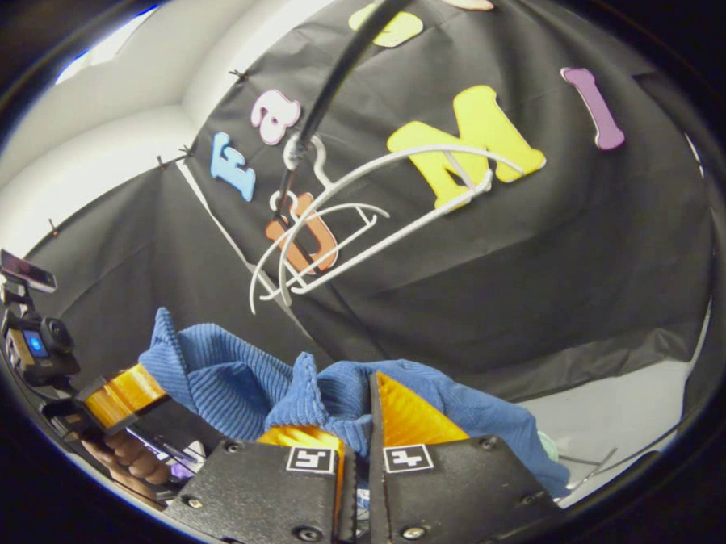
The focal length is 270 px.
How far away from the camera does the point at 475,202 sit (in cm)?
62.2

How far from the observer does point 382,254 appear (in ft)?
2.70

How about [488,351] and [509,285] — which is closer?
[509,285]

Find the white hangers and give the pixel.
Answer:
(358,219)

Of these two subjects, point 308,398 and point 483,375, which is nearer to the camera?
point 308,398

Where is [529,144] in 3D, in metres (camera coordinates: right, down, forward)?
(0.410, -0.358, 0.464)

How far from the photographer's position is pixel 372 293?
921 mm

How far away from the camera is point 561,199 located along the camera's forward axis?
0.51 m

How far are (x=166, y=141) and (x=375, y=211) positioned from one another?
3.184 feet

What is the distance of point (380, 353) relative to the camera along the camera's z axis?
1058 millimetres

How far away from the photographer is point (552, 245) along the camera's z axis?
23.63 inches

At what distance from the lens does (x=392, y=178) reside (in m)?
0.68

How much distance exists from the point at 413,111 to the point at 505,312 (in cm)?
75.8

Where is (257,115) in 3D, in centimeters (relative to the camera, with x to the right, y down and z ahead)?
(-36.8, -62.1, 69.3)

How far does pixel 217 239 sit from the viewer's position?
877mm

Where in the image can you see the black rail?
(342, 73)

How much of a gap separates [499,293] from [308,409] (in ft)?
2.63

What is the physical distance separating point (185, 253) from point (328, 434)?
3.557 ft

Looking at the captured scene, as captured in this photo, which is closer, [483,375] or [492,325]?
[492,325]
